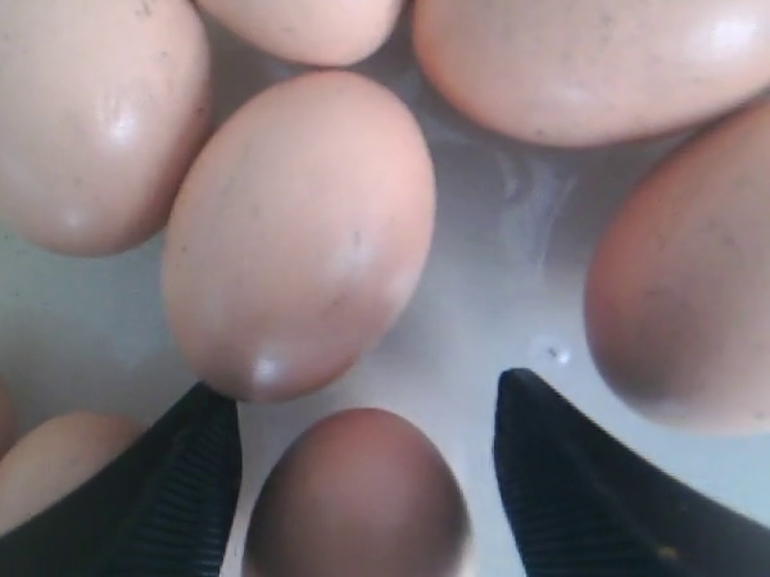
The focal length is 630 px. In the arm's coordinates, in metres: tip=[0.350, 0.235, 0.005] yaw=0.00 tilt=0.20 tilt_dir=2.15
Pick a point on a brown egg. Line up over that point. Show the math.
Brown egg: pixel (353, 501)
Spot straight below the gripper: (365, 421)
Gap right in the picture ≈ 0.001 m
Gap up in the picture ≈ -0.001 m
Picture right, in the arm's axes = (cos(yaw), sin(yaw)) = (cos(0.00), sin(0.00)) = (1.000, 0.000)
Picture up, in the arm's axes = (-sin(yaw), cos(yaw)) = (0.000, 1.000)
Move = gap right × picture right + gap up × picture up = 0.001 × (1.000, 0.000) + (-0.001) × (0.000, 1.000) = (0.001, -0.001) m
Goal = tip + move = (0.350, 0.235) + (0.001, -0.001) = (0.351, 0.234) m
Distance to move = √(0.001² + (-0.001)²) = 0.001 m
Lined up before moving (within 0.02 m)? 0.001 < 0.02, so yes
